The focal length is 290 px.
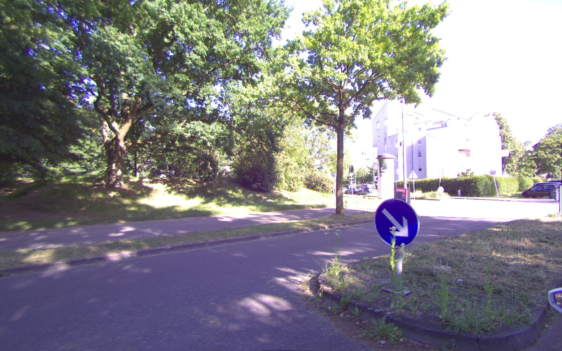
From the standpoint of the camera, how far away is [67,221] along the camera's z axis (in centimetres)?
1170

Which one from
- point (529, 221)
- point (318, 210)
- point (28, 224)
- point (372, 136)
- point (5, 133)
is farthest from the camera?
point (372, 136)

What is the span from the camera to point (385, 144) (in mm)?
64332

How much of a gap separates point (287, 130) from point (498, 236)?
66.5 feet

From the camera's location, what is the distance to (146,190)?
1892 centimetres

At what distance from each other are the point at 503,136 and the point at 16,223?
9522 cm

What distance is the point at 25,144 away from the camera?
8.73 m

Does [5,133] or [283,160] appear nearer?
[5,133]

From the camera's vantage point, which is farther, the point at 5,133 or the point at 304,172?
the point at 304,172

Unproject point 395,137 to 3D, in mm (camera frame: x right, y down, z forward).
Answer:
(23772, -8042, 60903)

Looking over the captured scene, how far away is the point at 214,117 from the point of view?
19.2 metres

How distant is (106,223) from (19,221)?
3.10 meters

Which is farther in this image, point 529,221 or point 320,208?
point 320,208

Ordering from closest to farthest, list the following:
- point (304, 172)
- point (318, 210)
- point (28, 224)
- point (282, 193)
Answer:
point (28, 224) < point (318, 210) < point (282, 193) < point (304, 172)

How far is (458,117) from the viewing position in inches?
2142

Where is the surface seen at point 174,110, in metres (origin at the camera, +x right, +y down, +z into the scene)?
(-5.11, -3.04, 13.63)

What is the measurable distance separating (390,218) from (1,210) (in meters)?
16.6

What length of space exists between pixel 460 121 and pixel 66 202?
207 feet

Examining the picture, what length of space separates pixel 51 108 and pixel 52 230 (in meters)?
4.09

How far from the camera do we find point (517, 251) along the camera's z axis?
5.99 meters

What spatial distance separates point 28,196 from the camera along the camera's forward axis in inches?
612

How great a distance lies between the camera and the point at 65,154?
10053mm

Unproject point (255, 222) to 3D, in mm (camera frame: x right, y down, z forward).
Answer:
(-1181, 1859, 12435)
